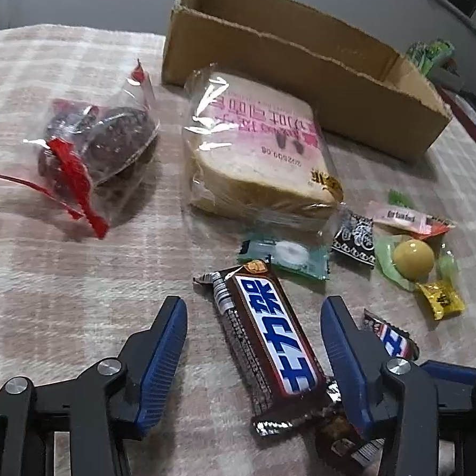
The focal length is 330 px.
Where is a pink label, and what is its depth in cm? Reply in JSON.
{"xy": [255, 147], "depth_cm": 16.9}
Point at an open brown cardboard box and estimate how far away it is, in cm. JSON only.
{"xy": [303, 78], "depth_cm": 22.8}
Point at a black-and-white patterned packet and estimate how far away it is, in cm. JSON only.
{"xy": [354, 235], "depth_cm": 19.0}
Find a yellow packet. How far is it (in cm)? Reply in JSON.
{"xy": [439, 299], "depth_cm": 18.2}
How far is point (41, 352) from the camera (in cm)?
10.3
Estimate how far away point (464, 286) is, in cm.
21.4
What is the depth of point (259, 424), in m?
0.11
